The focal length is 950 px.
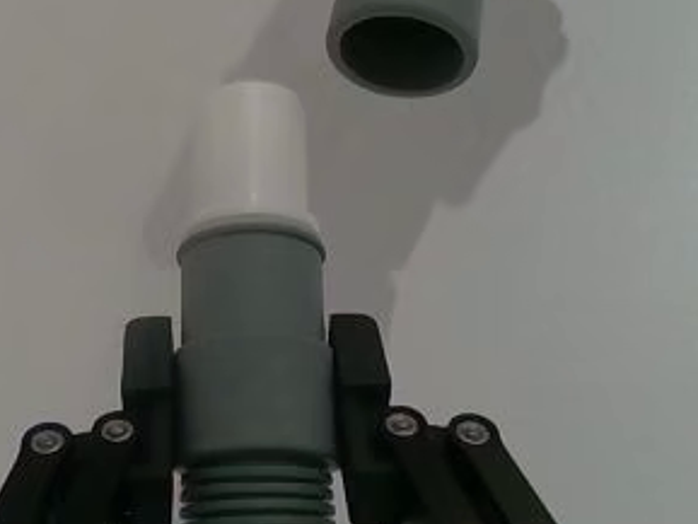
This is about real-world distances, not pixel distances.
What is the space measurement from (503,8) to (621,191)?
0.08 metres

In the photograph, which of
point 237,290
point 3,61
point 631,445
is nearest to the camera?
point 237,290

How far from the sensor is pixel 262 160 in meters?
0.16

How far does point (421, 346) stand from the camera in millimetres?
250

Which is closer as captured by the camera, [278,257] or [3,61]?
[278,257]

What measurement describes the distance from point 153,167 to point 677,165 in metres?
0.15

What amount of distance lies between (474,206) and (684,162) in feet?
0.19

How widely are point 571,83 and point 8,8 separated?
0.20 metres

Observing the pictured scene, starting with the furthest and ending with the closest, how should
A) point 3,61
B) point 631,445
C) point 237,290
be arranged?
1. point 3,61
2. point 631,445
3. point 237,290

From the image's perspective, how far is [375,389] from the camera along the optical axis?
0.15 m

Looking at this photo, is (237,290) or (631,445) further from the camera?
(631,445)

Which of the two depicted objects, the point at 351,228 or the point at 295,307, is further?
the point at 351,228

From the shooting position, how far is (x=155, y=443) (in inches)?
5.44

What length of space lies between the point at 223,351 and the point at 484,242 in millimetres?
135

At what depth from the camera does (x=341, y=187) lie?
27.8 centimetres

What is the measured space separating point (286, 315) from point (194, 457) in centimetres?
2.6

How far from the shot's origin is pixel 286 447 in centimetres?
13.8

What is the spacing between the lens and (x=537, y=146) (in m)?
0.28

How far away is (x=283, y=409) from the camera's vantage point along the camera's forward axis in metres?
0.14

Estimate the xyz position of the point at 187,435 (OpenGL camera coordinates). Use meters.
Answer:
(-0.024, -0.026, -0.139)

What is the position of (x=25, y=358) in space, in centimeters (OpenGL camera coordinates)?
(-9.1, -2.7, -25.9)

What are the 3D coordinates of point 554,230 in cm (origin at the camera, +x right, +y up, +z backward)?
(5.4, 0.9, -26.4)

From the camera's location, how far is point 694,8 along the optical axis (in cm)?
29.8
